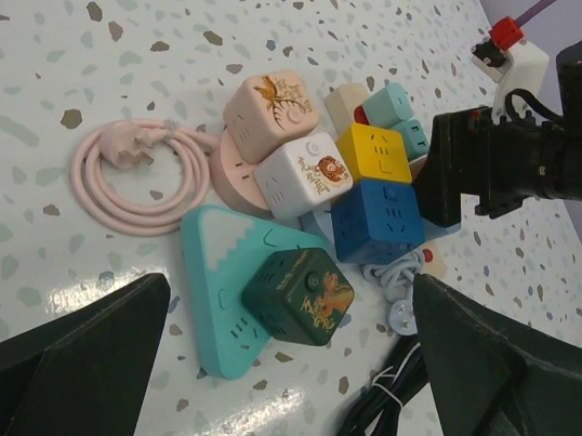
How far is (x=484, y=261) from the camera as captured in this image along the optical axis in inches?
22.29

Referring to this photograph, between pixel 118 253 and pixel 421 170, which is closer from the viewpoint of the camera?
pixel 118 253

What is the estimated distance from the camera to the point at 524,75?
337 mm

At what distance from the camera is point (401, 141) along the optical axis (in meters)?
0.408

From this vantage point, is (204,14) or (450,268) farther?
(450,268)

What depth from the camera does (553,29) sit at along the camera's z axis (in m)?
0.741

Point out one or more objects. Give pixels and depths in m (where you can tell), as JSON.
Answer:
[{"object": "coiled pink cord", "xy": [121, 174]}, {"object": "teal triangular socket", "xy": [213, 273], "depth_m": 0.321}]

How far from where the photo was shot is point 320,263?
1.027 feet

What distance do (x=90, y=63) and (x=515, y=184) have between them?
1.234 ft

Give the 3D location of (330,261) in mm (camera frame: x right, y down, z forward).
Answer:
(30, 33, 319)

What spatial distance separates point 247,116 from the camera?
34.9cm

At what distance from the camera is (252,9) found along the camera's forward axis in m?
0.484

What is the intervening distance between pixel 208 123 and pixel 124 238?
13.7 centimetres

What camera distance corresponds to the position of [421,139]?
17.44 inches

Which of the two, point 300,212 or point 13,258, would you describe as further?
point 300,212

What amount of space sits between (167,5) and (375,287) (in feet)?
1.191

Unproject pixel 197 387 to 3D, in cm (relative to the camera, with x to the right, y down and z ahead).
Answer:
(-7.3, 13.3, 33.4)

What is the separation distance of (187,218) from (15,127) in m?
0.144
